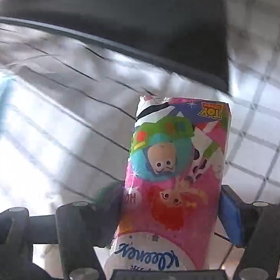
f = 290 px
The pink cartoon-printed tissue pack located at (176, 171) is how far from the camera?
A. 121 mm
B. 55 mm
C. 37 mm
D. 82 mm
A

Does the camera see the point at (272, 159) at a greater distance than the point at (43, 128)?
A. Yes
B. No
B

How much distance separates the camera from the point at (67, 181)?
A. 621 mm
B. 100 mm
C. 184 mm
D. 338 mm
D

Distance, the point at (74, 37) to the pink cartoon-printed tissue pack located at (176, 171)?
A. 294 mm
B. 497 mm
A

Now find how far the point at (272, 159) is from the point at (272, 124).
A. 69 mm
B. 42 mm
B

